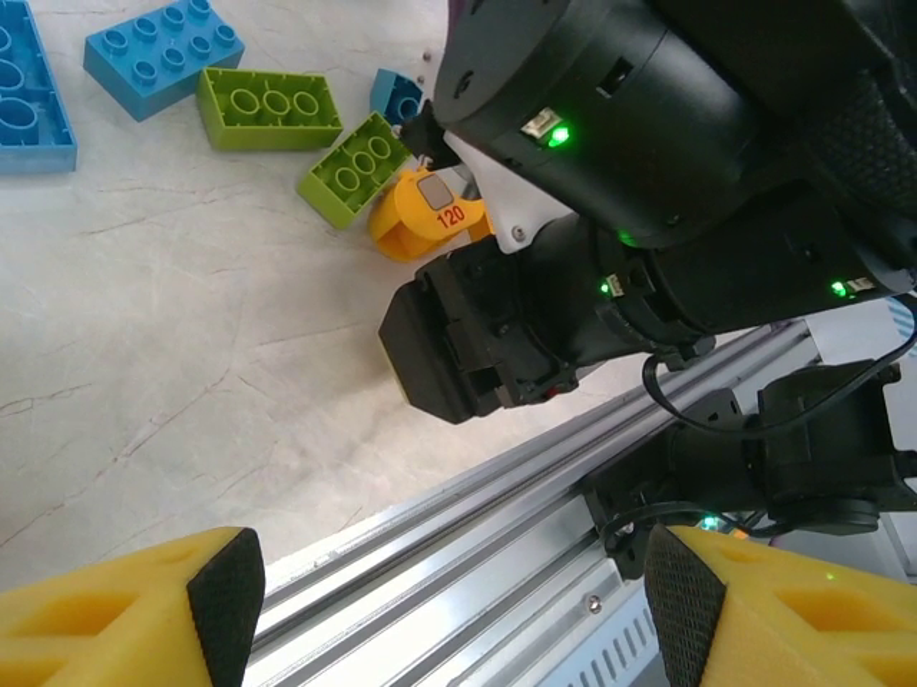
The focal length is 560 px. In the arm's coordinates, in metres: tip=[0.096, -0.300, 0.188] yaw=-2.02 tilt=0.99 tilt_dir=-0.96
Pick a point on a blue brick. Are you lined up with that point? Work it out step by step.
Blue brick: at (148, 60)
Spot straight below the gripper: (196, 560)
Offset right in the image ≈ -0.056 m
Offset up in the image ≈ 0.203 m
Image right, in the arm's axes = (cos(yaw), sin(yaw)) = (cos(-2.02), sin(-2.02)) = (-0.434, -0.901)
Image up, in the arm's axes = (-sin(yaw), cos(yaw)) = (0.901, -0.434)
Move = offset right × image right + offset up × image up = -0.056 × (-0.434, -0.901) + 0.203 × (0.901, -0.434) = (0.207, -0.038) m
New position = tip + move = (0.096, -0.300) + (0.207, -0.038) = (0.303, -0.338) m
Length of the move = √(0.207² + (-0.038)²) = 0.210 m
Lined up (within 0.02 m)? 0.210 ≥ 0.02, so no
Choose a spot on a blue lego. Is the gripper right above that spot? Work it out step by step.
Blue lego: at (396, 96)
Spot straight below the gripper: (196, 560)
Offset right in the image ≈ 0.067 m
Offset up in the image ≈ 0.251 m
Image right, in the arm's axes = (cos(yaw), sin(yaw)) = (cos(-2.02), sin(-2.02)) = (-0.434, -0.901)
Image up, in the arm's axes = (-sin(yaw), cos(yaw)) = (0.901, -0.434)
Move = offset right × image right + offset up × image up = 0.067 × (-0.434, -0.901) + 0.251 × (0.901, -0.434) = (0.197, -0.169) m
New position = tip + move = (0.096, -0.300) + (0.197, -0.169) = (0.293, -0.469) m
Length of the move = √(0.197² + (-0.169)²) = 0.260 m
Lined up (within 0.02 m)? 0.260 ≥ 0.02, so no
